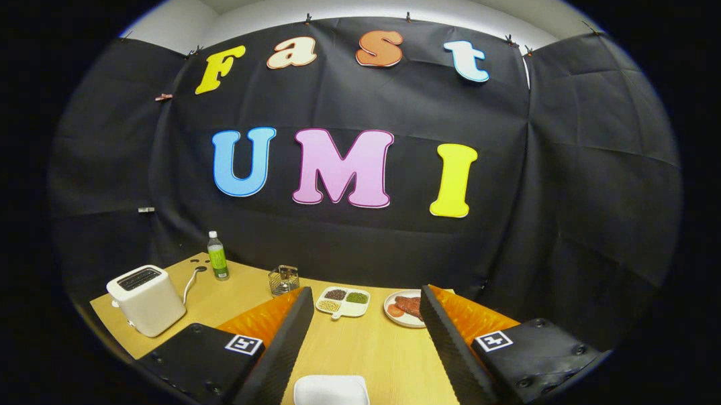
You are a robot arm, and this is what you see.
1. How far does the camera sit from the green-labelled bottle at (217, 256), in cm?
Approx. 65.0 cm.
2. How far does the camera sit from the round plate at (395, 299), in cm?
Approx. 61.6 cm.
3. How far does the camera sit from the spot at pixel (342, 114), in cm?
Approx. 72.0 cm.
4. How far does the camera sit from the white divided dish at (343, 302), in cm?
Approx. 59.9 cm.
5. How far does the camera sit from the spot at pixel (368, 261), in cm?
Approx. 79.8 cm.
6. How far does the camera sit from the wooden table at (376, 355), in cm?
Approx. 38.6 cm.
